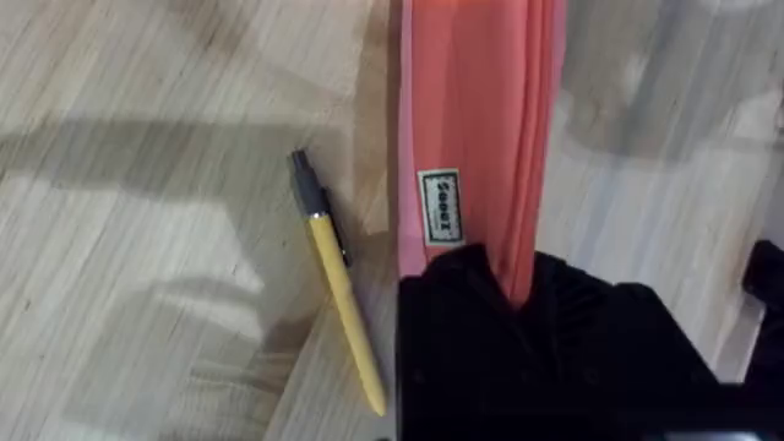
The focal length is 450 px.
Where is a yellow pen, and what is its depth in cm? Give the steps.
Location: (336, 281)
Opposite edges: (297, 151), (384, 411)
Apparent size = √((384 − 297)² + (411 − 151)²) = 274 px
Real size ≈ 14.6 cm
Distance from the camera = focal length × real size ÷ apparent size = 450 × 14.6 ÷ 274 = 24.0 cm
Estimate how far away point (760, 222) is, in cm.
36.8
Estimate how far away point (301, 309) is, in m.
0.229
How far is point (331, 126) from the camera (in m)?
0.231
